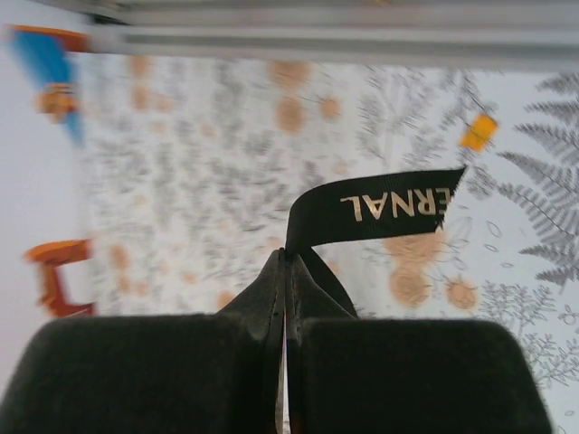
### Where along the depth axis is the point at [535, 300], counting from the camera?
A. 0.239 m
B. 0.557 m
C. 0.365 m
A. 0.239 m

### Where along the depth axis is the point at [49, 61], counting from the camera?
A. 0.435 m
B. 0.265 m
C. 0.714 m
A. 0.435 m

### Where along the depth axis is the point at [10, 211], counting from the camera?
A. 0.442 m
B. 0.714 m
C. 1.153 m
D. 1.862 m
A. 0.442 m

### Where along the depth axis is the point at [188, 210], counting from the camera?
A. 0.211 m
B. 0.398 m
B. 0.398 m

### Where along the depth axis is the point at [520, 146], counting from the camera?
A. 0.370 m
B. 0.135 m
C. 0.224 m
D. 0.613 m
C. 0.224 m

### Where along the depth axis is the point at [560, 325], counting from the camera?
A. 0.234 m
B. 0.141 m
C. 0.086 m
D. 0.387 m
A. 0.234 m

